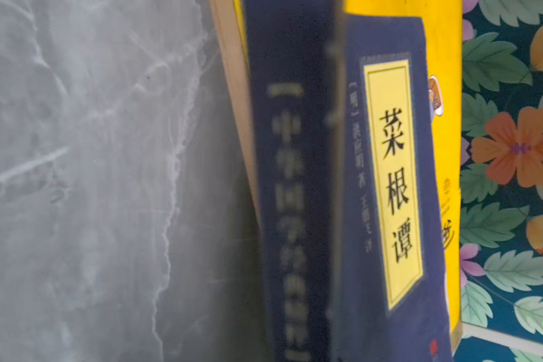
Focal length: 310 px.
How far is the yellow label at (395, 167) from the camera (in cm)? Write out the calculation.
Physical size ~ 8.9 cm
Edges: (385, 62), (408, 290)
Size in the image = sqrt((408 - 385)**2 + (290 - 62)**2) = 229 px
Depth = focal length * physical size / size in the image = 310 * 8.9 / 229 = 12.0 cm
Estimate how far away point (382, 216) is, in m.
0.123
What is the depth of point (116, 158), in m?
0.107
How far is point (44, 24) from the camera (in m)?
0.091
